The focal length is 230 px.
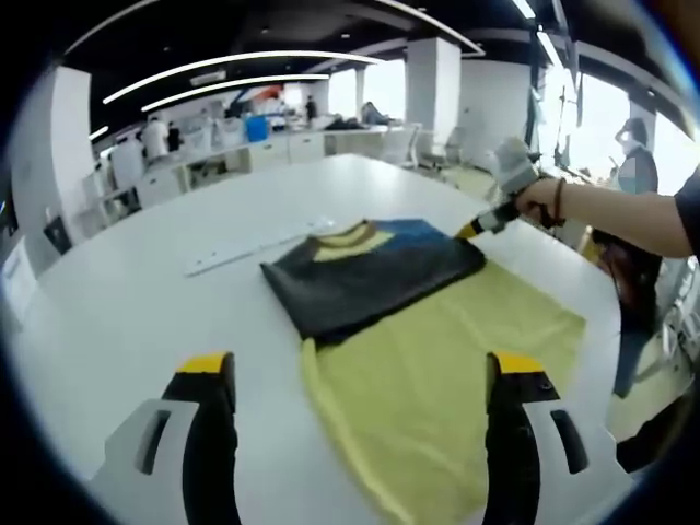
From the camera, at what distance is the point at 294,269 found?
0.322m

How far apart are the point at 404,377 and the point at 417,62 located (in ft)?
16.564

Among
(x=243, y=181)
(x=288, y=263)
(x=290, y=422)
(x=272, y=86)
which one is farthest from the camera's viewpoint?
(x=272, y=86)

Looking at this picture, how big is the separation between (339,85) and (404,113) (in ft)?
7.599

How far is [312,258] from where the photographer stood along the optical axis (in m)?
0.344

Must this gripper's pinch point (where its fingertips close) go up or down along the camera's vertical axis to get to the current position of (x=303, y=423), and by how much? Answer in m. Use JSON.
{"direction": "down", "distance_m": 0.094}

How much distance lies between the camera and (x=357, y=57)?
3.997m

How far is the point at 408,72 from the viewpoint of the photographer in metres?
3.548

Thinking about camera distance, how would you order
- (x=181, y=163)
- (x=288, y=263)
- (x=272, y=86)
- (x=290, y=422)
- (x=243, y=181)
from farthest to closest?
1. (x=272, y=86)
2. (x=181, y=163)
3. (x=243, y=181)
4. (x=288, y=263)
5. (x=290, y=422)

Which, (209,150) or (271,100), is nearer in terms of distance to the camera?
(209,150)

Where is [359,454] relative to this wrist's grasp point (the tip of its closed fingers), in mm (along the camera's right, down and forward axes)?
(3, 109, 14)

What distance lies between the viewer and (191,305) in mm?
263

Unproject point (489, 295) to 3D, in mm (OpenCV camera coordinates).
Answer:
(184, 54, 287)

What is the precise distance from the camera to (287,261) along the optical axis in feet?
1.127

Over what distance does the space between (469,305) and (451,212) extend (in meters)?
0.302

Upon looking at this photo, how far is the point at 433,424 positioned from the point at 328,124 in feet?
9.705

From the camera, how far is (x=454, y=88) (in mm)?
3188

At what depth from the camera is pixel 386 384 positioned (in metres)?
0.194

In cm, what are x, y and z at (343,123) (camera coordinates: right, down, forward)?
(-16.8, -155.8, 237.5)

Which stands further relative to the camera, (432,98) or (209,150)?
(432,98)

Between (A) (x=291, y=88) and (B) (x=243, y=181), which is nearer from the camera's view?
(B) (x=243, y=181)

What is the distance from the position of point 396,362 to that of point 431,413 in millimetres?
65

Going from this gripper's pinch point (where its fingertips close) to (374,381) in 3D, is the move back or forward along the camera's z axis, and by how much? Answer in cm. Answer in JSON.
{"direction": "forward", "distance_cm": 7.3}

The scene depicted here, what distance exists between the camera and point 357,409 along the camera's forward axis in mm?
173

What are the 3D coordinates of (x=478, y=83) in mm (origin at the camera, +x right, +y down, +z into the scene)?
(2274, -3292, 3034)

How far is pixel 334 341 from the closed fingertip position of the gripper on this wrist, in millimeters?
118

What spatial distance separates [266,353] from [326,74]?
7.109m
